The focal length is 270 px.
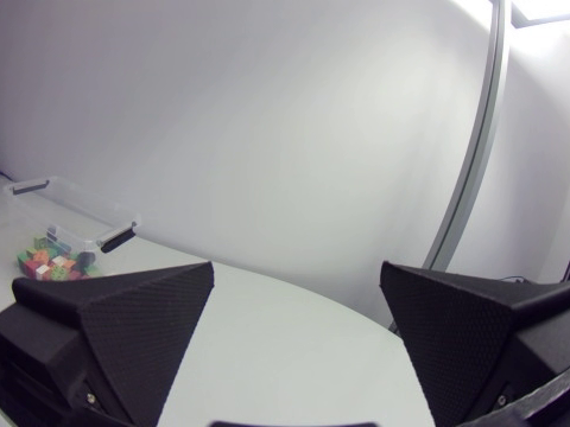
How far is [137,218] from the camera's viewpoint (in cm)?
47.1

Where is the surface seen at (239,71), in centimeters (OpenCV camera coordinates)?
(-13.3, -39.6, 67.8)

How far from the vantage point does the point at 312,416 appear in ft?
1.17

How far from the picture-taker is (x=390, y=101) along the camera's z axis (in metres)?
0.75

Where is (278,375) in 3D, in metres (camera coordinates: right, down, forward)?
(-0.016, 0.302, 0.438)

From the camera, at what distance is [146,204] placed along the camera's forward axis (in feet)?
2.44

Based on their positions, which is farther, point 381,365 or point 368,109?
point 368,109

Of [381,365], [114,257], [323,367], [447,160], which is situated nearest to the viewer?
[323,367]

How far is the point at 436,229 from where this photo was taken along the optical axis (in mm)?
900

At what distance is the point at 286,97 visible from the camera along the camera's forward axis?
71.6 centimetres

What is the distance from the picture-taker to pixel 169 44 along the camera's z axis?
0.62 meters

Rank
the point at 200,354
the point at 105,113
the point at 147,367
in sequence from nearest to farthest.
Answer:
the point at 147,367 < the point at 200,354 < the point at 105,113

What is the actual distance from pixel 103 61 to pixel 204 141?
1.479 feet

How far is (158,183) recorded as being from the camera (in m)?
0.73

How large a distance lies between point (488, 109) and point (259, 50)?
0.67m

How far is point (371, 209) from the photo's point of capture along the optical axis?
84.1cm

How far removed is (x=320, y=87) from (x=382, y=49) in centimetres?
26.0

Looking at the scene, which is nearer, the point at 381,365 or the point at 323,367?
the point at 323,367

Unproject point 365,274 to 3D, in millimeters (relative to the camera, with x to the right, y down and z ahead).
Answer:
(280, 218, 907)

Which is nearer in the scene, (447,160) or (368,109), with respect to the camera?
(368,109)

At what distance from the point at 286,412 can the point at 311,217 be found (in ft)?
1.87

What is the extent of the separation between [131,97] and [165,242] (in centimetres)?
45.5

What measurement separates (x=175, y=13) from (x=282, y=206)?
27.22 inches
